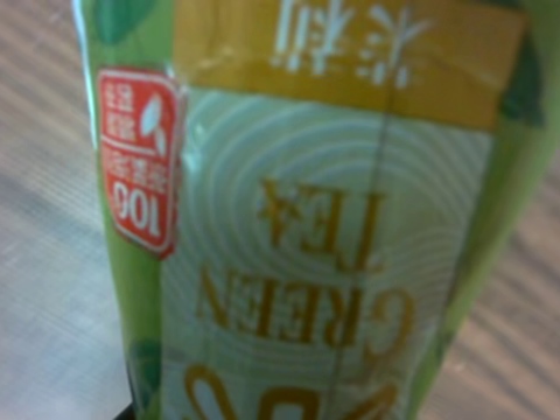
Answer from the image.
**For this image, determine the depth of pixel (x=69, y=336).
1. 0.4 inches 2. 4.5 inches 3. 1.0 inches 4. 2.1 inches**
2

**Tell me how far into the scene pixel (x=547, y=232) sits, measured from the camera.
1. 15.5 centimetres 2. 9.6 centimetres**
2

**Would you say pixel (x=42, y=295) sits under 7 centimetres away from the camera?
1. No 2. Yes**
1

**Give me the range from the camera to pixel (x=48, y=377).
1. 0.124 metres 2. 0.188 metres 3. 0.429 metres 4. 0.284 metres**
1

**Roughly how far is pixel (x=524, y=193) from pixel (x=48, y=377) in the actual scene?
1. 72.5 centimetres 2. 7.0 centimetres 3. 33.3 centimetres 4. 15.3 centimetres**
4

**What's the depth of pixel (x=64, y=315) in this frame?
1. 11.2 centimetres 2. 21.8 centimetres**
1

